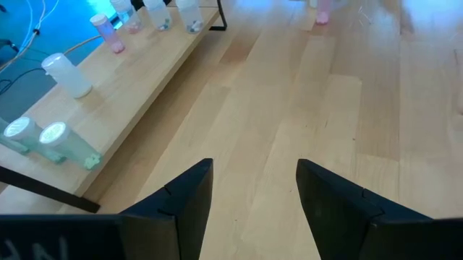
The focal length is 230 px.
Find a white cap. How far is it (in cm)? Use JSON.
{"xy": [19, 129], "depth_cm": 24.6}
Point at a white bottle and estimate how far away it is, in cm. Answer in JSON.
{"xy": [58, 67], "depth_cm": 32.6}
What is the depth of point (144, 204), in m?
0.066
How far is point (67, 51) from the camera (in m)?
2.418
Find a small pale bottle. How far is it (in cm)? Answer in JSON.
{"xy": [58, 138], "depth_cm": 22.7}
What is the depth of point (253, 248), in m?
0.234
